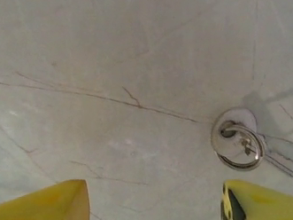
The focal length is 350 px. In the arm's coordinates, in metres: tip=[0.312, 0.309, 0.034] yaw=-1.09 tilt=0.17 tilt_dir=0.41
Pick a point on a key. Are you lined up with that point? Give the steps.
Key: pixel (251, 141)
Where the gripper would land: (153, 159)
Offset right in the image ≈ 0.030 m
Offset up in the image ≈ 0.006 m
Image right, in the arm's axes = (cos(yaw), sin(yaw)) = (cos(-1.09), sin(-1.09)) = (0.462, -0.887)
Image up, in the arm's axes = (-sin(yaw), cos(yaw)) = (0.887, 0.462)
Move = offset right * image right + offset up * image up = 0.030 * (0.462, -0.887) + 0.006 * (0.887, 0.462) = (0.019, -0.024) m
Target = tip + move = (0.312, 0.309) + (0.019, -0.024) = (0.331, 0.285) m
Length of the move = sqrt(0.019^2 + (-0.024)^2) = 0.031 m
Lined up (within 0.02 m)? 0.031 >= 0.02, so no
